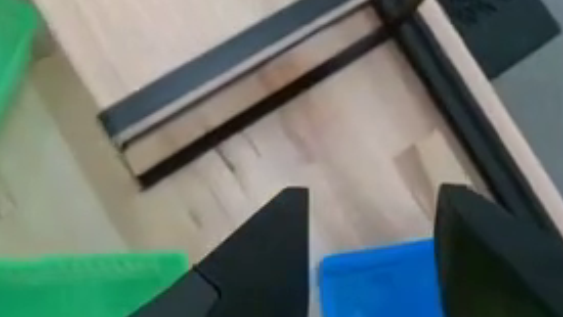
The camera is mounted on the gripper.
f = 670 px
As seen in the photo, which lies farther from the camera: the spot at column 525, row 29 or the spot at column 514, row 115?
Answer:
the spot at column 514, row 115
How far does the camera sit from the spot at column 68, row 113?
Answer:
43.4cm
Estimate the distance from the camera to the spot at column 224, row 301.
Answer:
6.8cm
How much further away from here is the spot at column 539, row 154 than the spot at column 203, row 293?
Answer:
132.6cm
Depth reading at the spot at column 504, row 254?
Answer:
7.9cm
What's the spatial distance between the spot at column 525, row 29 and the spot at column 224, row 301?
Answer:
82.6cm
